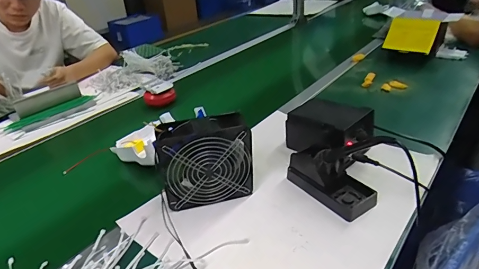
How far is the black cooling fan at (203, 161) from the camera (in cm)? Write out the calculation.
Edges: (155, 166), (252, 152)
Physical size ≈ 16.9 cm
Apparent size = √((252 − 155)² + (166 − 152)²) = 98 px
Focal length ≈ 350 px
Depth = focal length × physical size / apparent size = 350 × 16.9 / 98 = 60.4 cm
